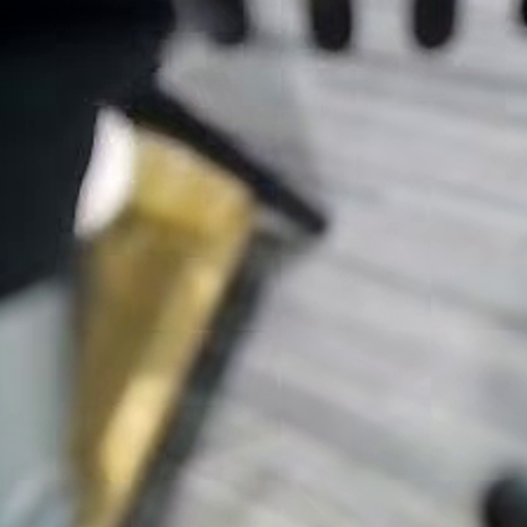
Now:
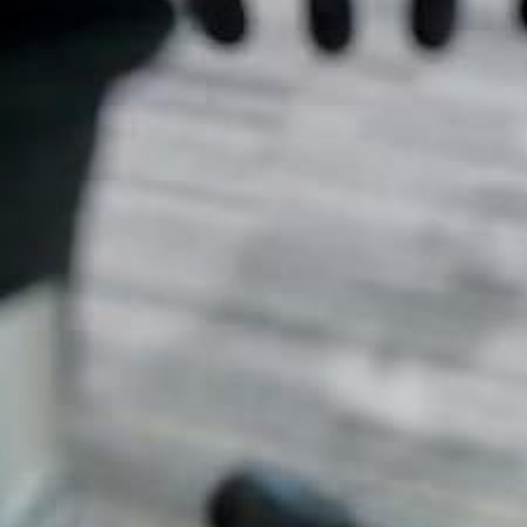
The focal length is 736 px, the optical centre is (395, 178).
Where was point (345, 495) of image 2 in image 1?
out of view
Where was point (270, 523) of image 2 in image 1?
out of view
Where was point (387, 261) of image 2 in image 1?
out of view
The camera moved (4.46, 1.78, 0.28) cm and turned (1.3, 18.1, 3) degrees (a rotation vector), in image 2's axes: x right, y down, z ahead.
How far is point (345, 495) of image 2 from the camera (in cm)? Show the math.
In image 1: out of view, so can't triangulate
Estimated depth ≈ 58.4 cm
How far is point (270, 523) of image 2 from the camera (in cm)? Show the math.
In image 1: out of view, so can't triangulate
Estimated depth ≈ 55.2 cm
